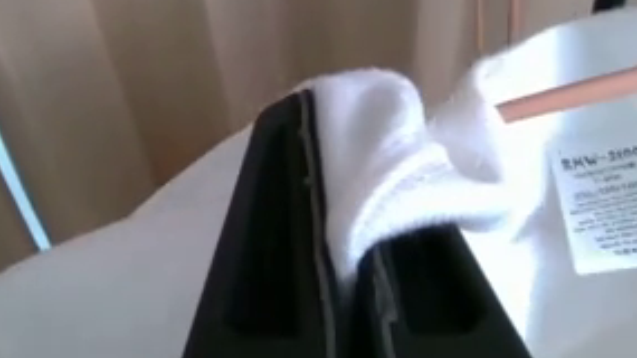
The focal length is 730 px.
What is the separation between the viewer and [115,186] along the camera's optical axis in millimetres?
662

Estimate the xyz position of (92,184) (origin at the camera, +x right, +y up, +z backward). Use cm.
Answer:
(-20.2, -0.5, -63.6)

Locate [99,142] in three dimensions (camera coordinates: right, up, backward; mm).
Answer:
(-191, 32, -620)

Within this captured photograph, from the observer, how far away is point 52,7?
1.702ft

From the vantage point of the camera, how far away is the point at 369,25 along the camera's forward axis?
2.206ft

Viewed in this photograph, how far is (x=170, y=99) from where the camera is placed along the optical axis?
0.63 m

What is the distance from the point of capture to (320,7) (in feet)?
2.09

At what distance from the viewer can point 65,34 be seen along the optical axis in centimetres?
54.0

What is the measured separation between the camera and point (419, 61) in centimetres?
73.0

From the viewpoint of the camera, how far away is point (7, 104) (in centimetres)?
53.7

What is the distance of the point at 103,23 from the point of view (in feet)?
1.83

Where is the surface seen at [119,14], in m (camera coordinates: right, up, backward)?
(-0.157, 0.130, -0.557)
